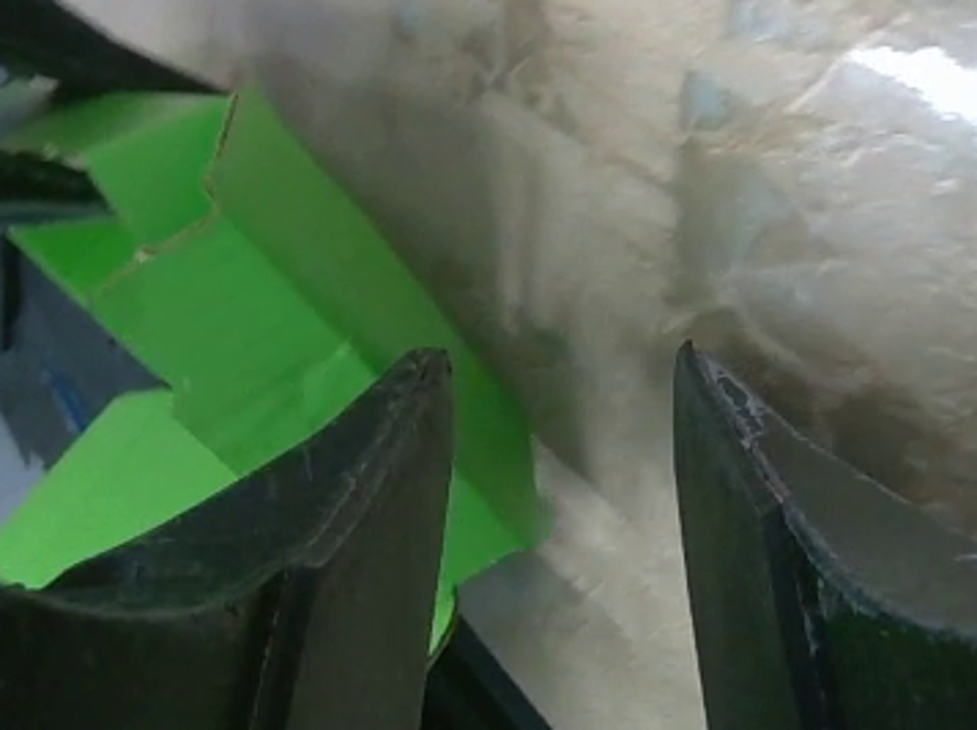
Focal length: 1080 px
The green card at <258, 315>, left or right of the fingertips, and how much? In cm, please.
Left by 3.9 cm.
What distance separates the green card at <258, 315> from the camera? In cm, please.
14.0 cm.
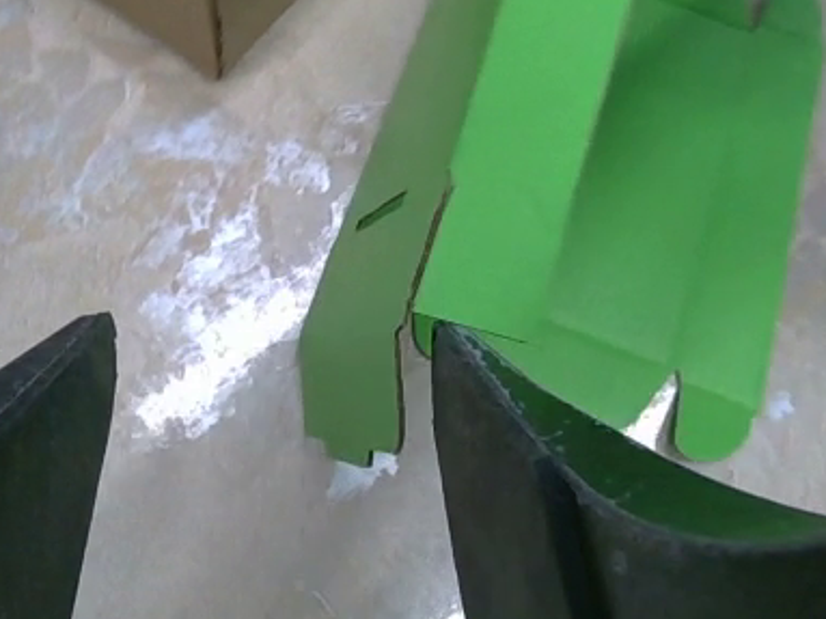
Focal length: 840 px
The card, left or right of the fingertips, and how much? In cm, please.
Right by 5.5 cm.
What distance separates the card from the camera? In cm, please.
15.8 cm.
